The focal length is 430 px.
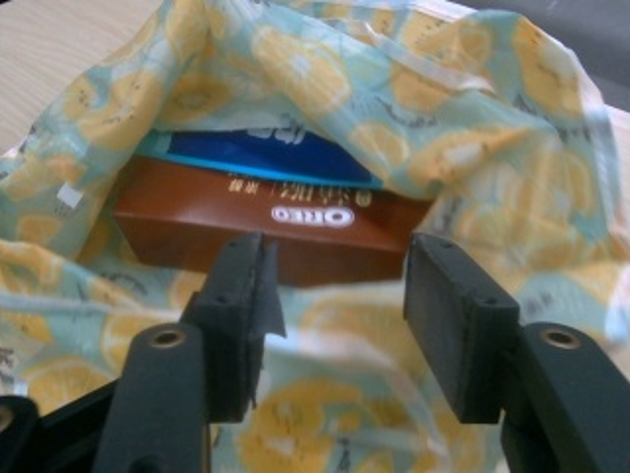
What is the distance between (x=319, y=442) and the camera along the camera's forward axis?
18.3cm

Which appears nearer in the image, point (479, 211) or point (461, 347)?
point (461, 347)

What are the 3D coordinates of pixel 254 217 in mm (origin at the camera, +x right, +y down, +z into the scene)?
(-31, -10, 217)

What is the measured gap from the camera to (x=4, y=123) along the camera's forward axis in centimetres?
33.7

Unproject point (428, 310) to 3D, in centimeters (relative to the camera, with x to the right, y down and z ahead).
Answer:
(2.4, 1.6, 9.3)

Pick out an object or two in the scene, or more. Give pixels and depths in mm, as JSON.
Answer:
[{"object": "brown box", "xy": [274, 231], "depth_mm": 212}, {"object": "blue box", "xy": [260, 154], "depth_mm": 239}, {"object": "cloth", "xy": [459, 119], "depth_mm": 202}]

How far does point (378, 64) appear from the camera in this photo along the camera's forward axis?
21.6 centimetres

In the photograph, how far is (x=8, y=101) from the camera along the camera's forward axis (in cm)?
35.4

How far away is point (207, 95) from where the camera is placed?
247mm

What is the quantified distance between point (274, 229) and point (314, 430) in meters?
0.094

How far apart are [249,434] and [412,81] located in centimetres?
18.0

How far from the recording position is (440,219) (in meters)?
0.202

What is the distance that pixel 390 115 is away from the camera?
21.0 centimetres

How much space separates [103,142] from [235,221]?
0.257ft

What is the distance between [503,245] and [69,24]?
47.0 centimetres

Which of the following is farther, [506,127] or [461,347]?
[506,127]

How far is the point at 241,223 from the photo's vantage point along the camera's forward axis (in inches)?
8.47
